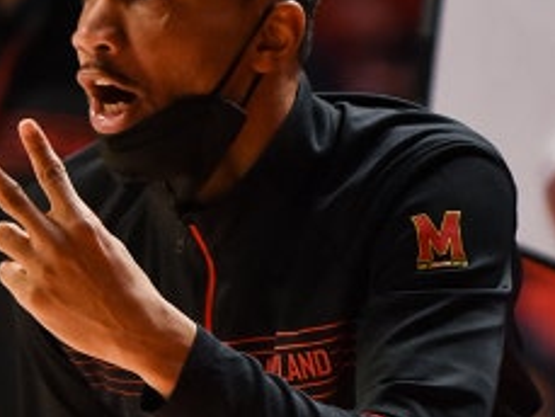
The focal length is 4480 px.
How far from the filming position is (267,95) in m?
5.05

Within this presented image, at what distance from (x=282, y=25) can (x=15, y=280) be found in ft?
2.49

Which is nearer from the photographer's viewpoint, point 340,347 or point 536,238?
point 340,347

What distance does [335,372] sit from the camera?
16.2 ft

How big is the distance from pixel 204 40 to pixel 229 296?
33 cm

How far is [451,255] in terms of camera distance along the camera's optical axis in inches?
190

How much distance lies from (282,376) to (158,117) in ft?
1.05

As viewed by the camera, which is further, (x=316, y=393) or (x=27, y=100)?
(x=27, y=100)

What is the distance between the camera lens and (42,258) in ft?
13.9

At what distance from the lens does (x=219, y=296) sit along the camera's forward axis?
5044mm

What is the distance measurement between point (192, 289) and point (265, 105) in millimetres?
235

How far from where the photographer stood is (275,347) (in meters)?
4.97

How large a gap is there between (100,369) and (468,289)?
58 cm

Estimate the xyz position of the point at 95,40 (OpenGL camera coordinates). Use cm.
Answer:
(-20, 18, -486)

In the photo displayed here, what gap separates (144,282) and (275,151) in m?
0.76

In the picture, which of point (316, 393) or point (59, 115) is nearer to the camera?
point (316, 393)

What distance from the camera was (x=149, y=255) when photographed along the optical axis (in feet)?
17.3

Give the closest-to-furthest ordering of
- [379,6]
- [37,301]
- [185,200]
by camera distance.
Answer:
[37,301], [185,200], [379,6]

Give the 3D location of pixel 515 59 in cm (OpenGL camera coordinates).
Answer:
(35, 22, -664)

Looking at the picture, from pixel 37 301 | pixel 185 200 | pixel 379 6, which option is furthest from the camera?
pixel 379 6

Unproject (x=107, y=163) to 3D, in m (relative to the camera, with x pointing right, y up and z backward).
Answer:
(-0.19, 0.05, -4.95)

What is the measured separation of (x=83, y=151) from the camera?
18.5ft

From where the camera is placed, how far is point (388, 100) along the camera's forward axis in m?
5.44
